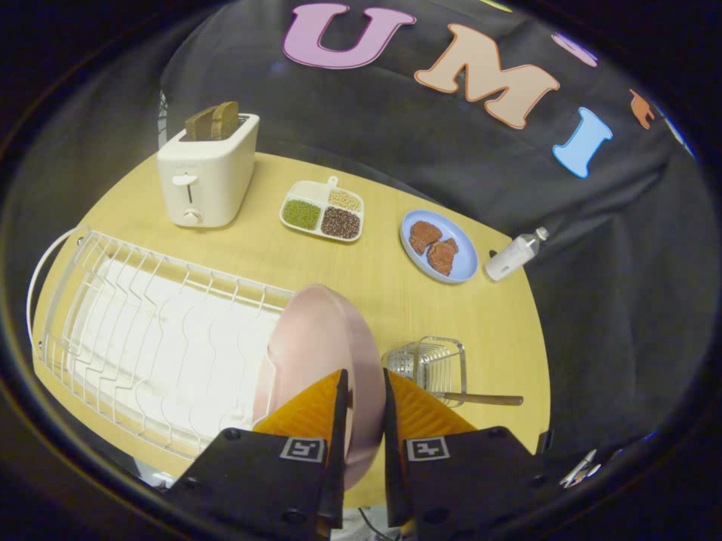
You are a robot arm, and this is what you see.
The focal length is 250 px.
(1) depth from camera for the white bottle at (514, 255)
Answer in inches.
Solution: I'd say 18.2 inches.
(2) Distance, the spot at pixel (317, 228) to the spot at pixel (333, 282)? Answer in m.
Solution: I'd say 0.123 meters.
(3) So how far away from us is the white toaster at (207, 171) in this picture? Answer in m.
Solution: It's about 0.260 meters away.
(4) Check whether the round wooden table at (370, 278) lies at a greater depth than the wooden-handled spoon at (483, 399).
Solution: Yes
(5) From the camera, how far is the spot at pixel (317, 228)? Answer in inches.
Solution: 17.2 inches or so.
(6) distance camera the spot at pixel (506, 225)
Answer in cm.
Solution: Estimated at 73.6 centimeters.
